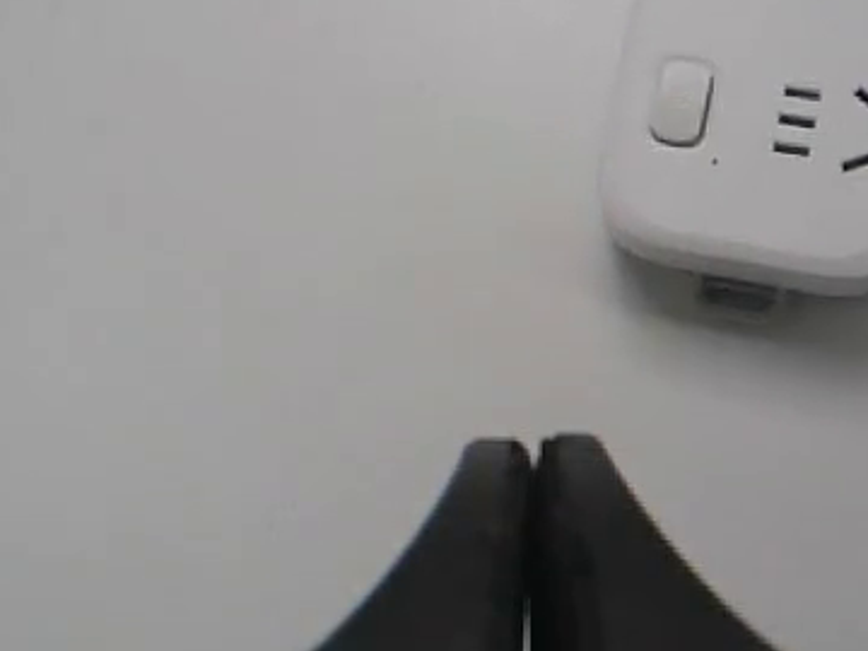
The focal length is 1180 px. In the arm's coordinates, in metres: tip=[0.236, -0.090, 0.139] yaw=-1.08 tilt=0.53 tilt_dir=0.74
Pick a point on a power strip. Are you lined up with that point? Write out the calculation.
Power strip: pixel (784, 80)
Spot straight below the gripper: (629, 497)
Offset right in the image ≈ 0.036 m
Offset up in the image ≈ 0.090 m
Image right, in the arm's axes = (cos(yaw), sin(yaw)) = (cos(-1.08), sin(-1.08)) = (0.471, -0.882)
Image up, in the arm's axes = (-sin(yaw), cos(yaw)) = (0.882, 0.471)
Move = offset right · image right + offset up · image up = 0.036 · (0.471, -0.882) + 0.090 · (0.882, 0.471) = (0.096, 0.011) m
Goal = tip + move = (0.236, -0.090) + (0.096, 0.011) = (0.332, -0.079) m
Length of the move = √(0.096² + 0.011²) = 0.097 m
Lined up (within 0.02 m)? 0.097 ≥ 0.02, so no
